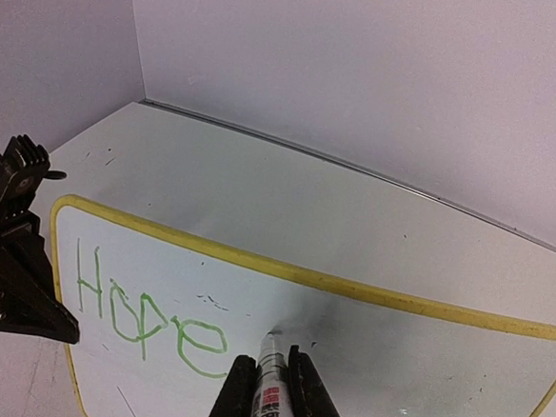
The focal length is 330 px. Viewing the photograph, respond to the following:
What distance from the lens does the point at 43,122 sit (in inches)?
20.51

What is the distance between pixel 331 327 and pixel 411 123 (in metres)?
0.429

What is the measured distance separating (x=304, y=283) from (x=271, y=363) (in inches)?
1.86

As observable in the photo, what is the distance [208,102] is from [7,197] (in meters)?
0.556

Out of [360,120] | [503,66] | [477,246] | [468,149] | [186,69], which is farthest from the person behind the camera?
[186,69]

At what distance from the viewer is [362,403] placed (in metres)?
0.139

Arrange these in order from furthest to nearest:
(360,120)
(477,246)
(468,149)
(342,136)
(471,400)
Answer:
(342,136) > (360,120) > (468,149) > (477,246) > (471,400)

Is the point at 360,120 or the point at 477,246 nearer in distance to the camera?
the point at 477,246

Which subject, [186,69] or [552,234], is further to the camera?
[186,69]

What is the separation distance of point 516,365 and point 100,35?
2.593ft

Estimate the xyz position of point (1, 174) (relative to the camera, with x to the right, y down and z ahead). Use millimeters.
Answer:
(-158, -19, 141)

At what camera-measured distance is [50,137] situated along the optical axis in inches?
21.62

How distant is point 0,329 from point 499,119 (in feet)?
2.000

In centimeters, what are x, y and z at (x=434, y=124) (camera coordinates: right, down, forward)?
(24.0, -12.8, 45.3)

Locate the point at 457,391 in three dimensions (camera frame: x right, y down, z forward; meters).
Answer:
(0.087, 0.088, 0.125)

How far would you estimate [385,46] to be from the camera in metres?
0.423

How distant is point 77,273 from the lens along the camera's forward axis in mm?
168

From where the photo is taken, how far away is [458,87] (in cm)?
40.1

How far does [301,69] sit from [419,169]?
258 millimetres

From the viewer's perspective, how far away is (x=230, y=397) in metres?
0.069

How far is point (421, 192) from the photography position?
532mm

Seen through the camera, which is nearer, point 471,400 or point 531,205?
point 471,400

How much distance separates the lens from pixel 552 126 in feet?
1.140
